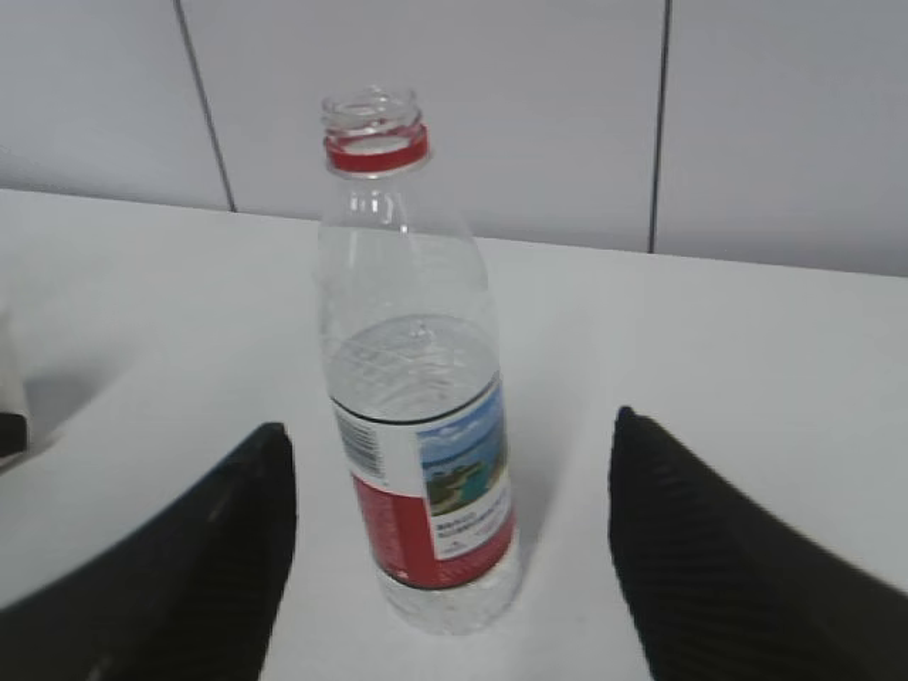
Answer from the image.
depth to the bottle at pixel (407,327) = 0.222 m.
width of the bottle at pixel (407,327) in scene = 0.060 m.
